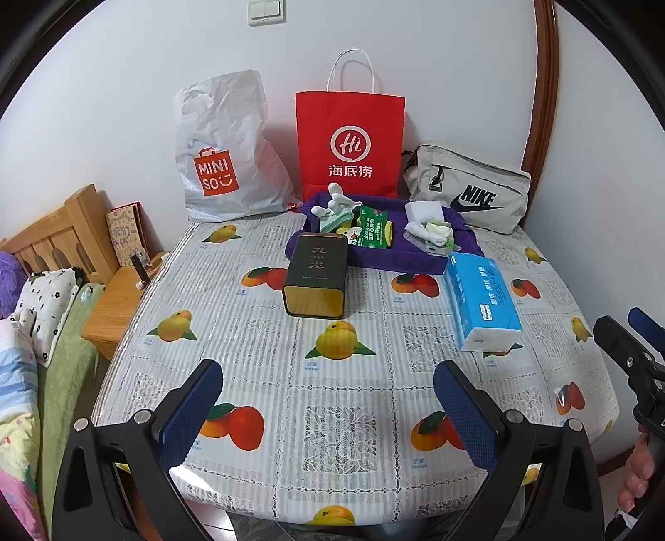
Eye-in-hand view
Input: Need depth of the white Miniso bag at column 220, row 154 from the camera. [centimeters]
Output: 40.4 cm
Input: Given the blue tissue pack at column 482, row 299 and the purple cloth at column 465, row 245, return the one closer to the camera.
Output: the blue tissue pack
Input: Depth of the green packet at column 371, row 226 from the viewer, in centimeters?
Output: 46.7 cm
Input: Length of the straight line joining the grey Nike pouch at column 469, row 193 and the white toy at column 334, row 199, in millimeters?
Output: 334 mm
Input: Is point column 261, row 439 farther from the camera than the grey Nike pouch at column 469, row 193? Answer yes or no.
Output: no
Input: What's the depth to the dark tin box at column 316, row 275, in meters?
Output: 0.328 m
